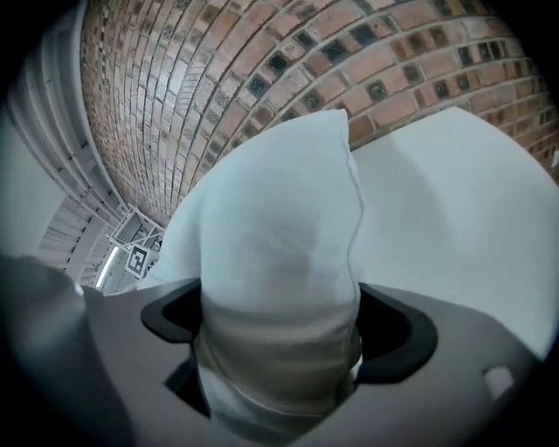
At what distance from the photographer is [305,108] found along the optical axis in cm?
26.6

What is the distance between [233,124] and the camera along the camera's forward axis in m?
0.339

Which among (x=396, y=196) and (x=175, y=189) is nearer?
(x=396, y=196)

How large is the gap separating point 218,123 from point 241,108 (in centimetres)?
9.8

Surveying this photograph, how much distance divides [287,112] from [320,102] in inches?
3.39

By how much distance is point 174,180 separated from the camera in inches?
25.41

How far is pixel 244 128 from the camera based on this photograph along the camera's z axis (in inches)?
13.58

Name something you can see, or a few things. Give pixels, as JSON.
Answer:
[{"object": "cushion", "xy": [280, 228]}]

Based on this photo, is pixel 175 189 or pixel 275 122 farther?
pixel 175 189

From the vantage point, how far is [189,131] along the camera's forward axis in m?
0.376

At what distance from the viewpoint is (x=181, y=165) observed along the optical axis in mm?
531

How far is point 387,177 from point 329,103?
0.215 metres

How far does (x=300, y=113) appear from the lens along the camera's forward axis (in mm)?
278

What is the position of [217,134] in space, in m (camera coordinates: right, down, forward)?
(-0.213, -0.286, 0.376)

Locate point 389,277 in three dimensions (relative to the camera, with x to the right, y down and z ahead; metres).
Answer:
(0.214, 0.113, 0.202)

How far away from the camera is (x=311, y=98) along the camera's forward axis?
0.242 metres

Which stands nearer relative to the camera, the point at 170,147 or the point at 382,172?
the point at 382,172

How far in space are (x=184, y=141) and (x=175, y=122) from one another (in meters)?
0.085
